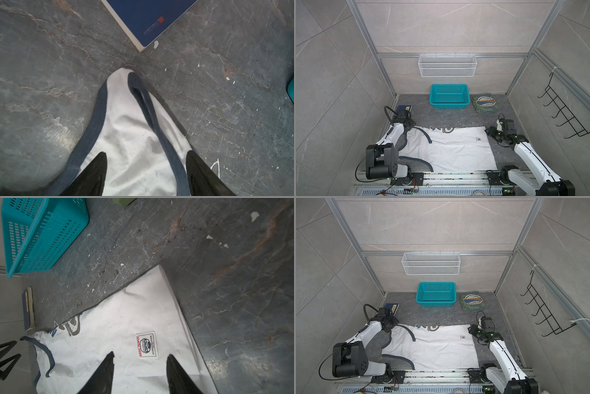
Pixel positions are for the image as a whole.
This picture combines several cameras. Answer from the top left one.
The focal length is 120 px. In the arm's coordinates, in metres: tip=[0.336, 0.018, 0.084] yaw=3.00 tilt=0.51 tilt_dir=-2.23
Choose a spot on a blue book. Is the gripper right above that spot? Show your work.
Blue book: at (152, 11)
Where the gripper would land: (132, 132)
Offset right in the picture ≈ 0.022 m
Offset up in the picture ≈ 0.141 m
Picture right, in the arm's axes = (cos(yaw), sin(yaw)) = (cos(3.00), sin(3.00)) = (-0.990, 0.141)
Picture up, in the arm's axes = (-sin(yaw), cos(yaw)) = (-0.141, -0.990)
Move = offset right × picture right + offset up × picture up = 0.022 × (-0.990, 0.141) + 0.141 × (-0.141, -0.990) = (-0.042, -0.136) m
Goal = tip + move = (0.336, 0.018) + (-0.042, -0.136) = (0.294, -0.118) m
Distance to move = √((-0.042)² + (-0.136)²) = 0.142 m
Lined up (within 0.02 m)? 0.142 ≥ 0.02, so no
